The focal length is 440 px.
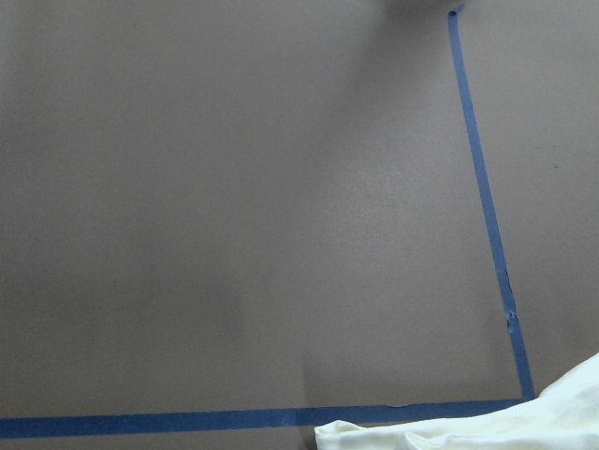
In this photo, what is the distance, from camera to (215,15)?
35.6 cm

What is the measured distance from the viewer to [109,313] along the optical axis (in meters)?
0.258

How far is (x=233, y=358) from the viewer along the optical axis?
26.2 centimetres

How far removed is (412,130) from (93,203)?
9.55 inches

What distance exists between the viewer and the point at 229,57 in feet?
1.126

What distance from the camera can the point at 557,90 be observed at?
40.1cm

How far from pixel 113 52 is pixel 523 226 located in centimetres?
33.9

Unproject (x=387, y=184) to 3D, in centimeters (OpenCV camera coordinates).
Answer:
(6.5, -3.3, 32.7)

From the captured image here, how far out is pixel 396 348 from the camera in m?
0.283

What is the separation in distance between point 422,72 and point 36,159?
30.7 cm

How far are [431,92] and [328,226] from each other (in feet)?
0.524

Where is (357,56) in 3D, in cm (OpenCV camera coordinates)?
(4.8, -14.4, 36.8)

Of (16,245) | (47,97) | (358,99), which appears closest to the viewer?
(16,245)

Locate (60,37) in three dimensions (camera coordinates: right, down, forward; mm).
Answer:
(-177, -141, 321)

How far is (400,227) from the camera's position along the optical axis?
0.317 m

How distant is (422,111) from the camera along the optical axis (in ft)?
1.182

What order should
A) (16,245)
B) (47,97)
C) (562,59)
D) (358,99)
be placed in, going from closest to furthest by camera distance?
1. (16,245)
2. (47,97)
3. (358,99)
4. (562,59)

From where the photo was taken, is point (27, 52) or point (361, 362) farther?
point (27, 52)

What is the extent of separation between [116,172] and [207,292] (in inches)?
4.05

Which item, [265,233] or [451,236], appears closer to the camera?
[265,233]

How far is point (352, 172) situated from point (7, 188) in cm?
23.1

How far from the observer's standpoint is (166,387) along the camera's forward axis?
0.249 metres

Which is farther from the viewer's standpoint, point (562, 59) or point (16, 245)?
point (562, 59)
